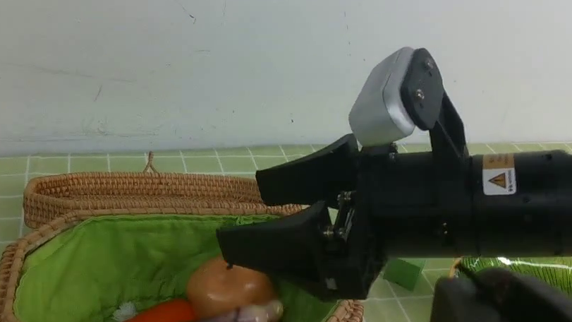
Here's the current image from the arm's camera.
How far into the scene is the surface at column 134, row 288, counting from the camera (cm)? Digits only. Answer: 55.7
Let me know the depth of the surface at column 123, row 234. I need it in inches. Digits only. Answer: 21.2
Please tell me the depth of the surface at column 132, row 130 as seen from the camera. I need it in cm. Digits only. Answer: 81.0
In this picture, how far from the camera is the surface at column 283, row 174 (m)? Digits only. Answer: 0.417
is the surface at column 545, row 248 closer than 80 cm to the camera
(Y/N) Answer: Y
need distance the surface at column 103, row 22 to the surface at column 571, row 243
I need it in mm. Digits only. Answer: 548
